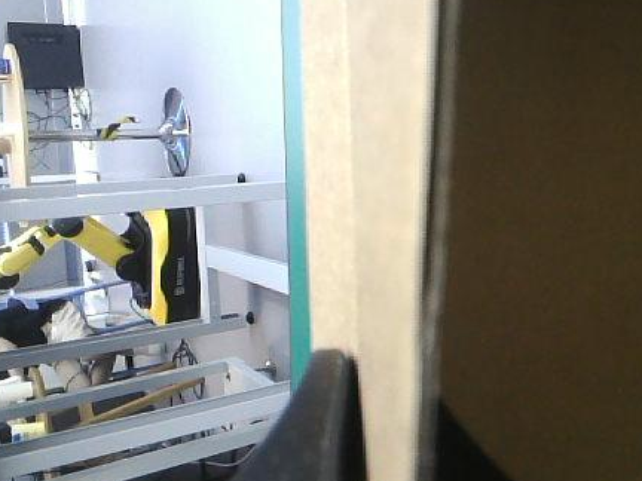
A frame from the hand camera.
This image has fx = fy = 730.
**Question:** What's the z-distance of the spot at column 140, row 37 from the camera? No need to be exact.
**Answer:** Approximately 3.3 m

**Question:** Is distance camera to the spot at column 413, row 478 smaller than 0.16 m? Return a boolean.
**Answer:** True

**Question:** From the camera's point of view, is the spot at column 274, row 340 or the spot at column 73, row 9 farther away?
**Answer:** The spot at column 73, row 9

